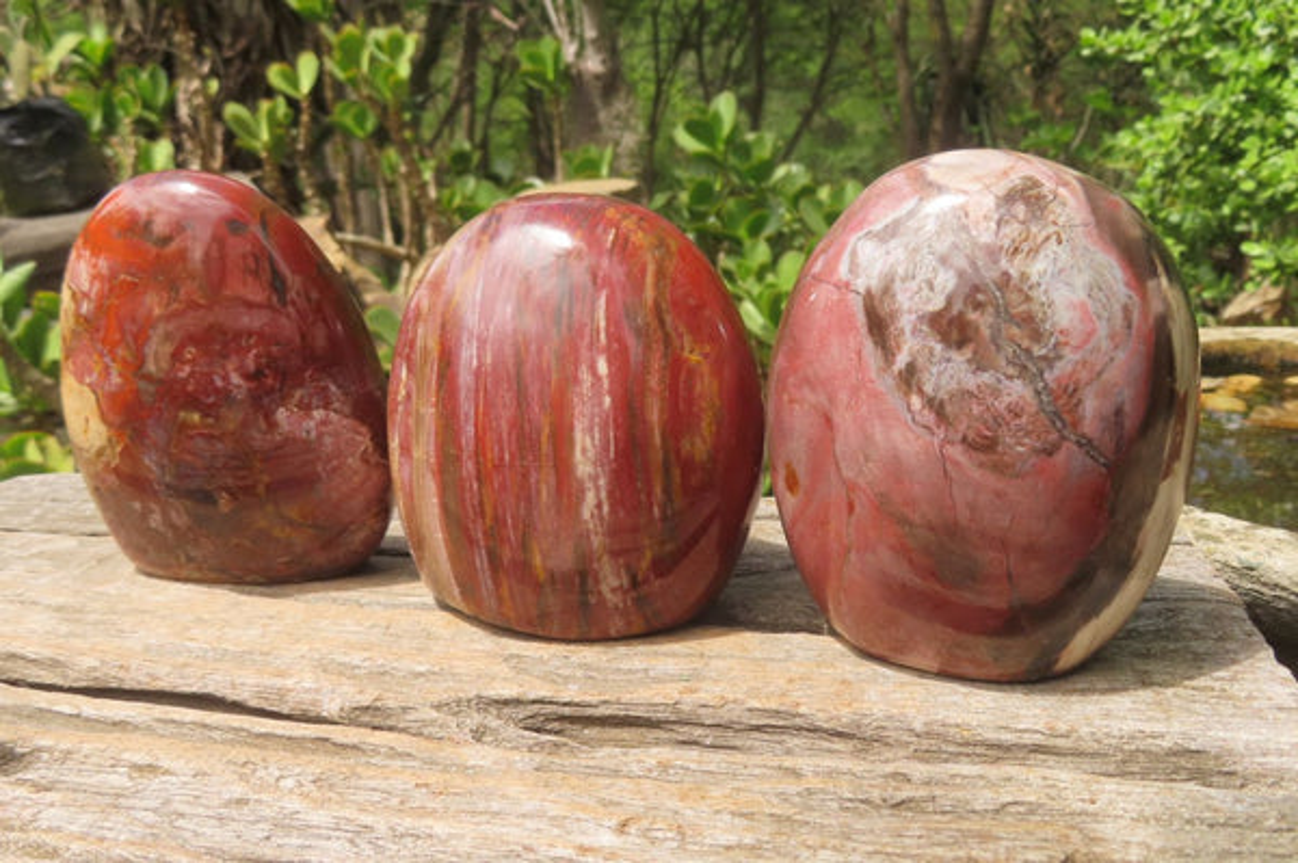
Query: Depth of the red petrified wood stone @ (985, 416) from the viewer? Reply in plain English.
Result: The photo places the red petrified wood stone @ (985, 416) at a depth of 391 millimeters.
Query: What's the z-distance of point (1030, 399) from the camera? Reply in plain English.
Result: Looking through the camera, point (1030, 399) is about 389 millimeters away.
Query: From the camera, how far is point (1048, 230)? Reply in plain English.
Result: Point (1048, 230) sits 390 millimeters from the camera.
